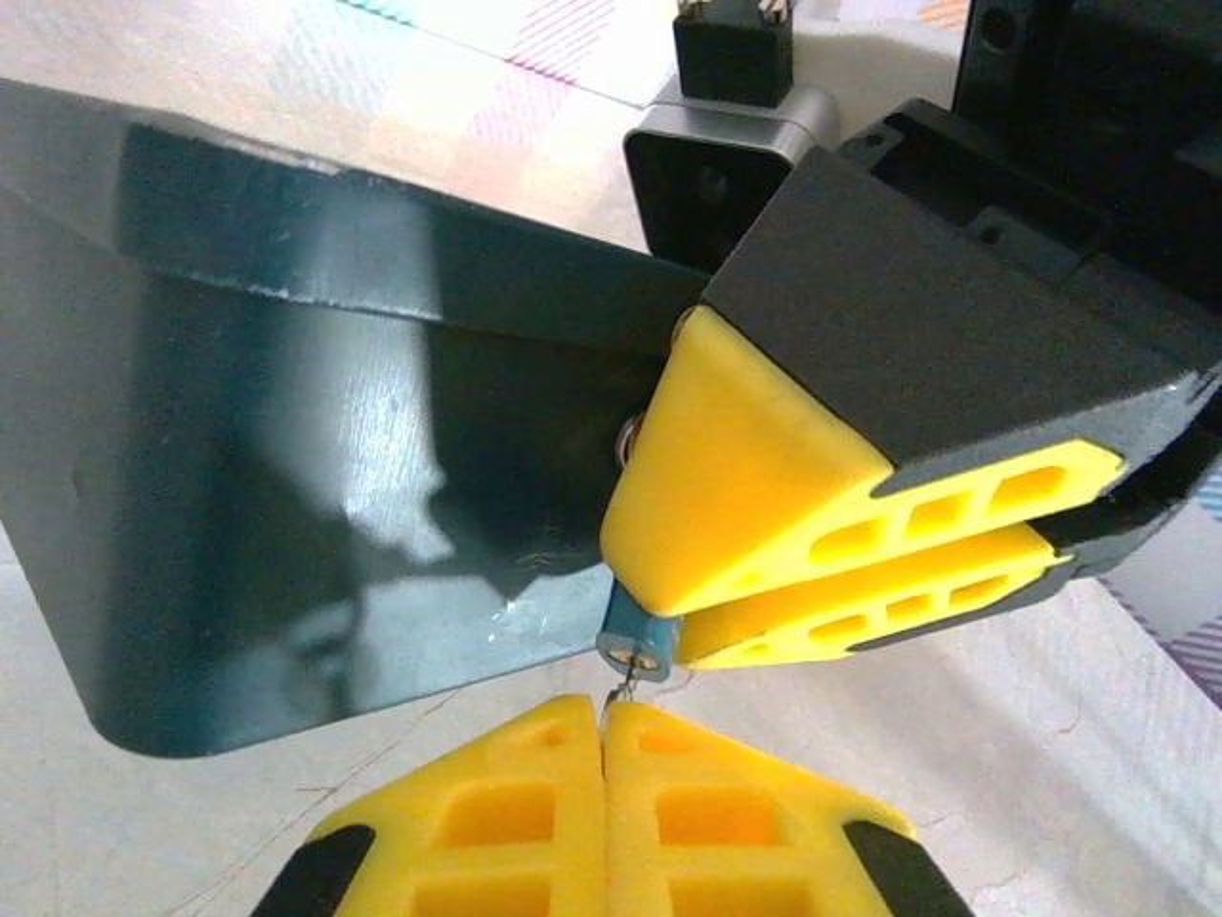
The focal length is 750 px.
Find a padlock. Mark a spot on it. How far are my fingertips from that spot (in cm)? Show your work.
Where the fingertips would meet: pixel (606, 744), depth ≈ 9.3 cm
Padlock: pixel (642, 640), depth ≈ 10.3 cm
Forward = object depth - fingertip depth = 10.3 - 9.3 = 1.0 cm
Right of the fingertips ≈ 0.5 cm
Down from the fingertips ≈ -1.0 cm
Straight-line distance = √(forward² + right² + down²) = √(1.0² + 0.5² + (-1.0)²) = 1.5 cm
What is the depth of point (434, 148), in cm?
48.5
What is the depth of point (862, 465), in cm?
8.1
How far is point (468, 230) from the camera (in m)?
0.087
